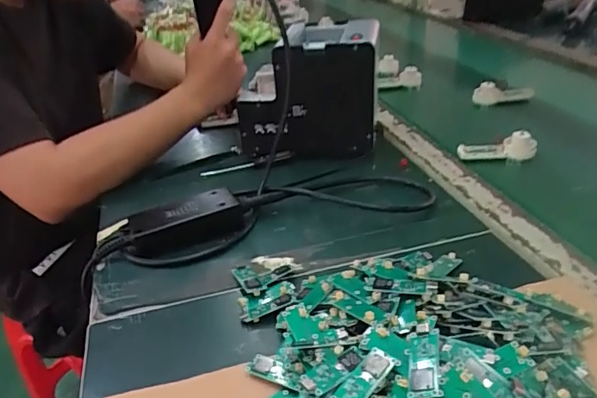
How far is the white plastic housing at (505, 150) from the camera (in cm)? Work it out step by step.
Edges: (459, 159), (537, 142)
Actual size ~ 10.4 cm
Size in the image = sqrt((537 - 459)**2 + (159 - 142)**2) = 80 px
Focal length ~ 490 px
Distance from the camera = focal length * actual size / size in the image = 490 * 10.4 / 80 = 63.7 cm
